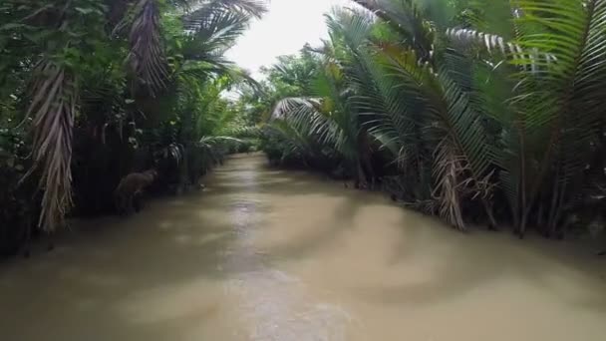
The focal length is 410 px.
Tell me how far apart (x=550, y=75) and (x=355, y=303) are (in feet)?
8.16

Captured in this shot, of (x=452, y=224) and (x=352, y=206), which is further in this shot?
(x=352, y=206)

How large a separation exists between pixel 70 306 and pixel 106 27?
241cm

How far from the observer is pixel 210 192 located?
7.39 meters

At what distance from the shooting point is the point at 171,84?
540 centimetres

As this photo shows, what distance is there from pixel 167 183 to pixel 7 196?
352 cm

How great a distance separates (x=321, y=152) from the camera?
28.6 feet

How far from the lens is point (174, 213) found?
571cm

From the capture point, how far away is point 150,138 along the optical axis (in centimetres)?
608

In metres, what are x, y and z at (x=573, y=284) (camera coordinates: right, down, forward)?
(2.19, 0.93, 3.30)

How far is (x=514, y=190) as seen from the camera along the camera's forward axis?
165 inches

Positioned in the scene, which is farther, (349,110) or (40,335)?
(349,110)

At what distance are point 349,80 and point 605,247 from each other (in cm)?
404

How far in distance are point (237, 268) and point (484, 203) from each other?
2.78 meters

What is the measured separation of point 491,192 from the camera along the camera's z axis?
14.8 feet

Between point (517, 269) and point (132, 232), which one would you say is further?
point (132, 232)

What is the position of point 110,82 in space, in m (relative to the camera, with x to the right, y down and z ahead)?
(-2.01, -0.92, 4.23)

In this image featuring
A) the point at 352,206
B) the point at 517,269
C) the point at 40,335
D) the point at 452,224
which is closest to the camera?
the point at 40,335

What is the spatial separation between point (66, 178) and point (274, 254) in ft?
6.55

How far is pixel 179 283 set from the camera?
11.2 ft

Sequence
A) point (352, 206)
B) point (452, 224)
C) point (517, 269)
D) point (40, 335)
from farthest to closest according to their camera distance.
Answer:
point (352, 206), point (452, 224), point (517, 269), point (40, 335)

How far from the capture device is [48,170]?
285 cm

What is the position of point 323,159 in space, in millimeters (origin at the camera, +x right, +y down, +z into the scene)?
(447, -250, 8898)
